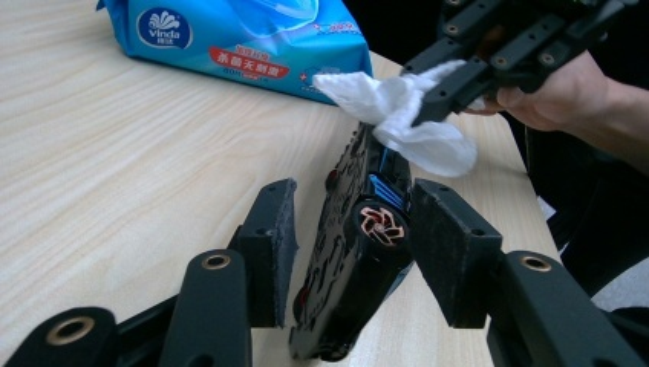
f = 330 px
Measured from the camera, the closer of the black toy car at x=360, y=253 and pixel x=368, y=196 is the black toy car at x=360, y=253.
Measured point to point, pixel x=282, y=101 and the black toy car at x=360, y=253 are 222 mm apart.
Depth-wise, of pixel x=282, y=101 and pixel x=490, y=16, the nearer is pixel x=490, y=16.
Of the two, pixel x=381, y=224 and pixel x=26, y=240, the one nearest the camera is pixel x=381, y=224.
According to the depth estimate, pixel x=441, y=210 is 81 mm from the camera.
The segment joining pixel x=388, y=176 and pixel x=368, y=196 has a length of 24 mm.
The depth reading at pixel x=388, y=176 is 123 mm.
